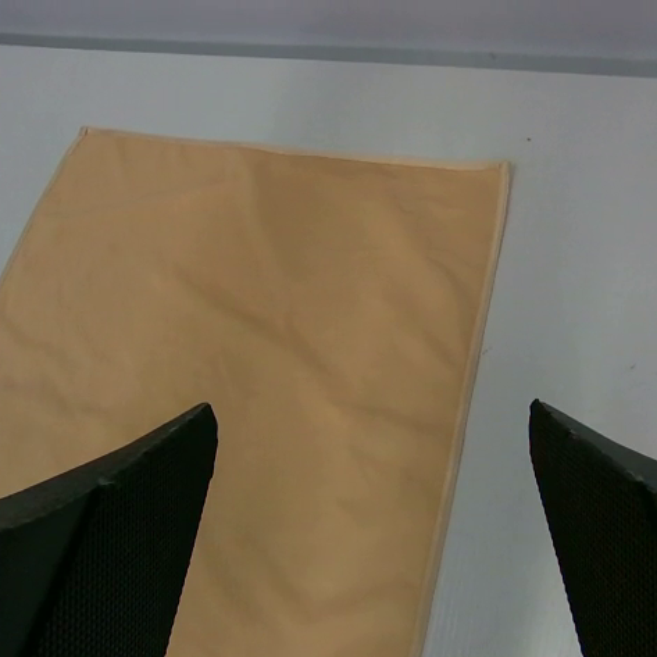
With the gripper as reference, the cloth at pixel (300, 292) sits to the left.
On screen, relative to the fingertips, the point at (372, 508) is lower.
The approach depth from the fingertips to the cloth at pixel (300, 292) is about 25.1 cm.
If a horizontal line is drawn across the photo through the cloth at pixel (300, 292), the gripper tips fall below it.
